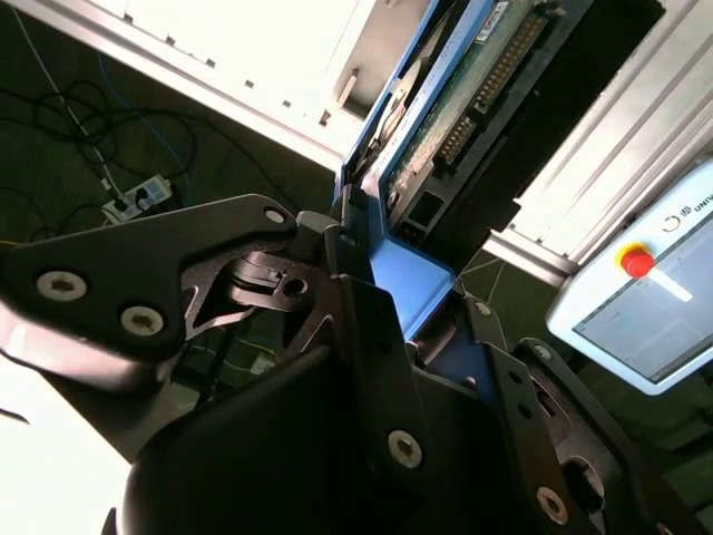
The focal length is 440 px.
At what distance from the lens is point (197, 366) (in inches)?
66.37

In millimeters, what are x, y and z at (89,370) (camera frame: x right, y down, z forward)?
(-39, 15, 64)

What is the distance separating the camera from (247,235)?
0.324 ft

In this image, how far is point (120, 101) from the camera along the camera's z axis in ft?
4.081

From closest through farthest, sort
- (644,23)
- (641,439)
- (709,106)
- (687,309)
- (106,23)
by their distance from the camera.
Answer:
1. (644,23)
2. (106,23)
3. (709,106)
4. (687,309)
5. (641,439)

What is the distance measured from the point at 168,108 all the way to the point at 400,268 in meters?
1.328

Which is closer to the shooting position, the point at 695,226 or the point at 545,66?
the point at 545,66

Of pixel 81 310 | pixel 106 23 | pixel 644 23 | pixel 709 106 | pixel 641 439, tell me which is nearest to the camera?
pixel 81 310

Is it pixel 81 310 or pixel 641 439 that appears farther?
pixel 641 439

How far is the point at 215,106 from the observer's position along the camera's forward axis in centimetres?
43.7

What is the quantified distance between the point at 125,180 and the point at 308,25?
116.3cm

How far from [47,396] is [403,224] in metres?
0.094

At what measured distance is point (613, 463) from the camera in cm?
9.4

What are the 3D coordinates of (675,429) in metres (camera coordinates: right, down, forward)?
(1.373, 0.704, 1.866)

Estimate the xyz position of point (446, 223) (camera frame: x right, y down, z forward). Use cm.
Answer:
(2.6, -1.2, 12.6)

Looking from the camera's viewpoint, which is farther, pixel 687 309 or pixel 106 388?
pixel 687 309

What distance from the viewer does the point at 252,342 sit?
5.418 ft

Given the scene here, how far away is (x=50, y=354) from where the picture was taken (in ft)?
0.205

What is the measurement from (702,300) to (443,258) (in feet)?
1.734

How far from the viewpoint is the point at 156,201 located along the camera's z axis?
1.374m

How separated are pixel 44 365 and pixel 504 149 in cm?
10.8

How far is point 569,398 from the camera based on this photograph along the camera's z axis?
108 millimetres

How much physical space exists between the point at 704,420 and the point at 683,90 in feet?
6.549
